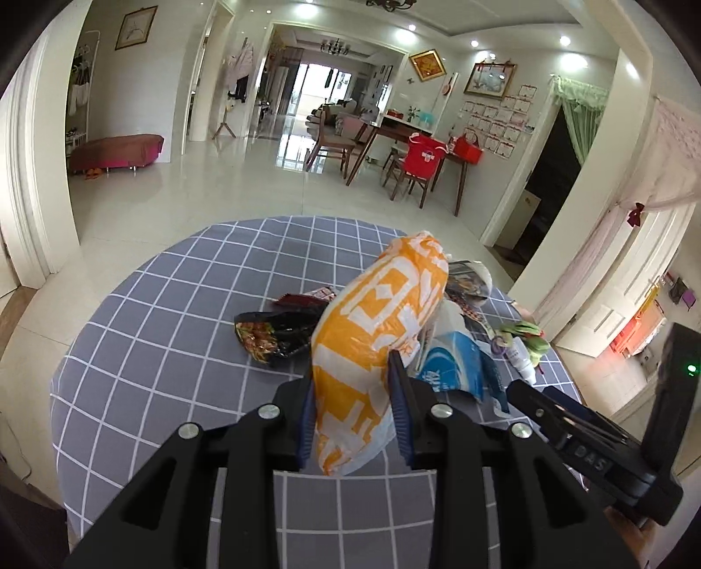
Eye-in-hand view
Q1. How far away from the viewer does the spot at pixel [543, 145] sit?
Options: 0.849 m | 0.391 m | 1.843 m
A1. 1.843 m

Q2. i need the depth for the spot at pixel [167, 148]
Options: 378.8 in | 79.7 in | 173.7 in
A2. 79.7 in

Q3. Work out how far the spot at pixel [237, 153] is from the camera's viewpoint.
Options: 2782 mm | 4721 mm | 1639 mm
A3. 2782 mm

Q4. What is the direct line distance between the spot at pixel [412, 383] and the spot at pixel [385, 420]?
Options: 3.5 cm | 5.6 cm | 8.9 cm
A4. 3.5 cm

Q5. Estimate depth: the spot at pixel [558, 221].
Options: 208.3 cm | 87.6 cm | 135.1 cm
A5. 135.1 cm

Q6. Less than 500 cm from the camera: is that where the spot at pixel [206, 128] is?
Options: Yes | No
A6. Yes

